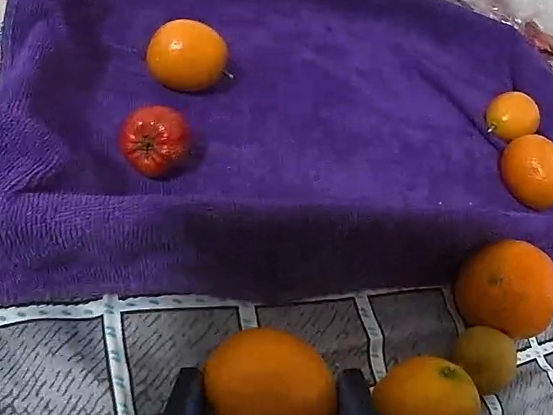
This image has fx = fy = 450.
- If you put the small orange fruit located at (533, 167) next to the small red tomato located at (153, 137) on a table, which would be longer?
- the small orange fruit
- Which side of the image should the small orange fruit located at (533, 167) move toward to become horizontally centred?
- left
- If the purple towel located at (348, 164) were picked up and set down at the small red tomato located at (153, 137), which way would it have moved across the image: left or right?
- left
